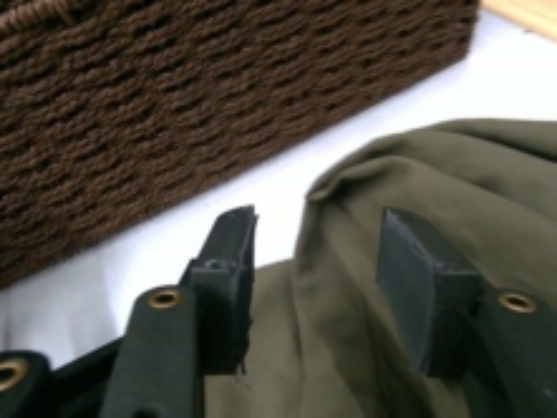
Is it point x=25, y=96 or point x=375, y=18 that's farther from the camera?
Point x=375, y=18
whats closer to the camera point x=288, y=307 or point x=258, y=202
Point x=288, y=307
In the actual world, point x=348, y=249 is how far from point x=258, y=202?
76 mm
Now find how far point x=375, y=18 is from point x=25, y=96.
172 mm
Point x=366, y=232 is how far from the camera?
165 mm
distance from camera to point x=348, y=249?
162 mm
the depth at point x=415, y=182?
170 mm
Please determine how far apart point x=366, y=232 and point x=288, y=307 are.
47 mm
